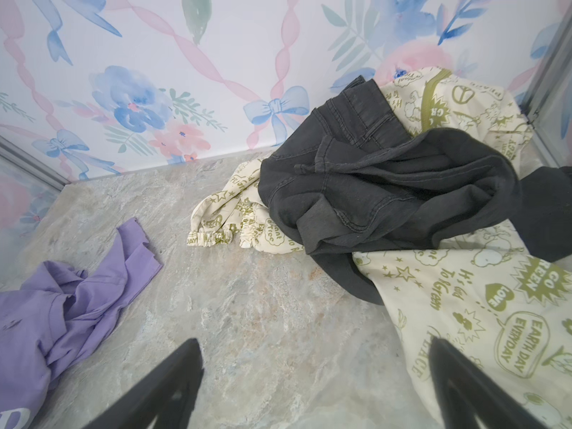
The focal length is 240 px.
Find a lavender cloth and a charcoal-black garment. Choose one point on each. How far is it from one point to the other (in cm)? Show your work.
Lavender cloth: pixel (54, 319), depth ≈ 38.0 cm
Charcoal-black garment: pixel (361, 186), depth ≈ 31.7 cm
Difference in the image plane ≈ 51.0 cm
Depth difference = 38.0 − 31.7 = 6.3 cm
Total distance = √(difference in the image plane² + depth difference²) = √(51.0² + 6.3²) = 51.4 cm
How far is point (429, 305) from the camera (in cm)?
27.8
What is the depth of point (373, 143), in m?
0.412
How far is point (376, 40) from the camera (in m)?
0.410
